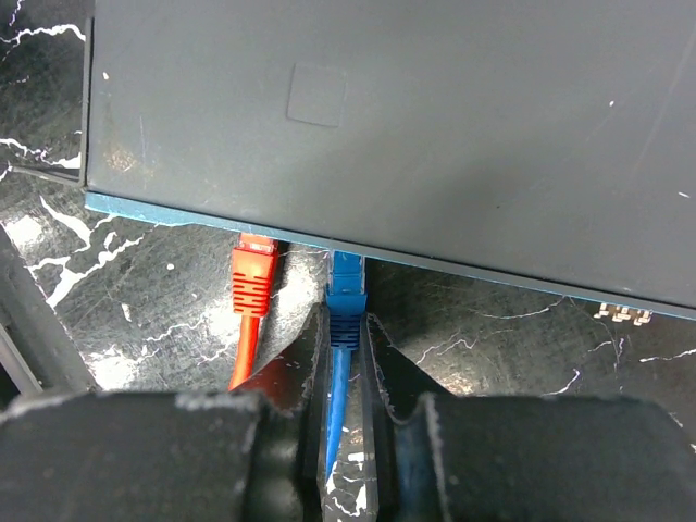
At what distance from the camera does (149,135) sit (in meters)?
0.104

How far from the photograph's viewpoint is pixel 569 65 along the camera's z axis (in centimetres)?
9.6

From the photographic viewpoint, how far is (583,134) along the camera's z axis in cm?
9.9

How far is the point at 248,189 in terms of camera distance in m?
0.106

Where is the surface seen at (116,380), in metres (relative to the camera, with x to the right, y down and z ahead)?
(-0.094, 0.046, 0.168)

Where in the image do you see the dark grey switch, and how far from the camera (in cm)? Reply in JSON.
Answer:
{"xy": [435, 121], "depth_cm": 10.0}

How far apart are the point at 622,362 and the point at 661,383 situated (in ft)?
0.056

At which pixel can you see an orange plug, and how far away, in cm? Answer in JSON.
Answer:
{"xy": [252, 277], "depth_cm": 13.5}

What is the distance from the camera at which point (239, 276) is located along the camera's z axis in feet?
0.444

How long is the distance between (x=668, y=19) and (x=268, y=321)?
0.468ft

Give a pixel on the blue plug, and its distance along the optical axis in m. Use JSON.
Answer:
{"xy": [346, 291], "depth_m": 0.141}

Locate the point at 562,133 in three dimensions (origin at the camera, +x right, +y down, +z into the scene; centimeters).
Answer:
(5.0, -3.1, 10.0)

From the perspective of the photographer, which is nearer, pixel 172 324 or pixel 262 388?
pixel 262 388

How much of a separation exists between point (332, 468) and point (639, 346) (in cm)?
12.5

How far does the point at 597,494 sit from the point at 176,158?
106 millimetres

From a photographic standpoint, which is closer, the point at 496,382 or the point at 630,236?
the point at 630,236

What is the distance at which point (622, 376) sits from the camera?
0.515ft

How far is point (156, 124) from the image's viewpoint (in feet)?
0.340

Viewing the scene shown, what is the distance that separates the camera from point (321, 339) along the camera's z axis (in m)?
0.112

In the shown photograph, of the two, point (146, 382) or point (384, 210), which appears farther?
point (146, 382)
